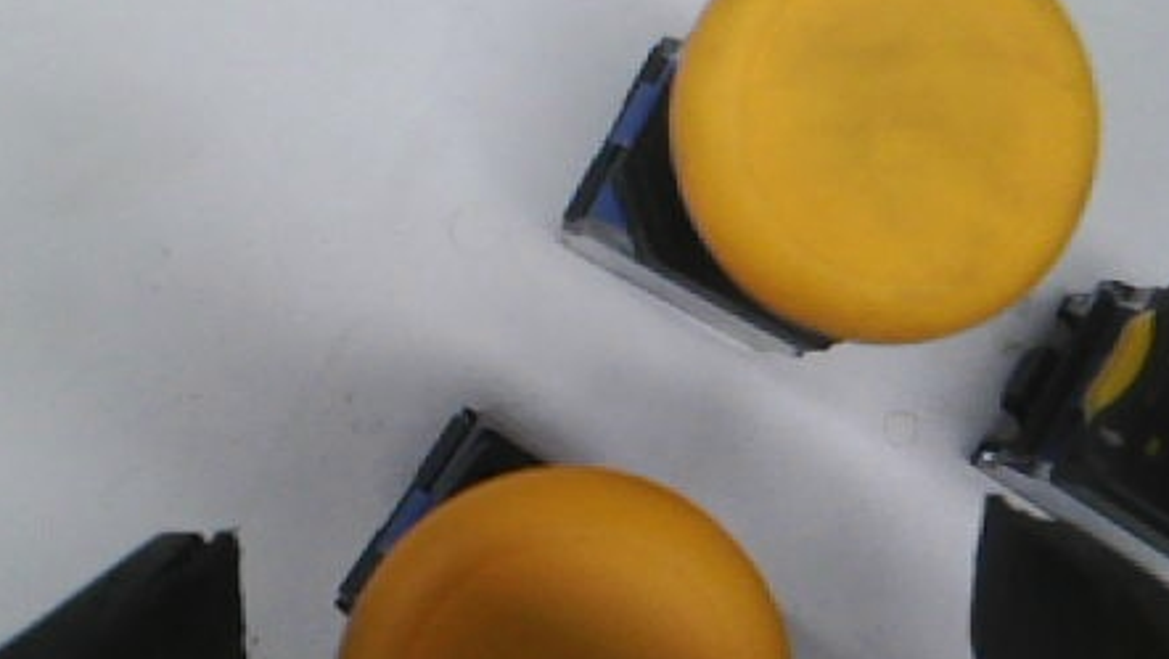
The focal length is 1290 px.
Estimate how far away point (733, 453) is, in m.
0.186
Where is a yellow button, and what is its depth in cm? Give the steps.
Position in the image: (884, 107)
Endpoints: (673, 125), (1098, 125)
Span in the image = 1098 − 673 = 425 px
Real span ≈ 3.8 cm
Depth = focal length × real span ÷ span in the image = 1290 × 3.8 ÷ 425 = 11.5 cm
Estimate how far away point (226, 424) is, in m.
0.177
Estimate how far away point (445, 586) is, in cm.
10.6
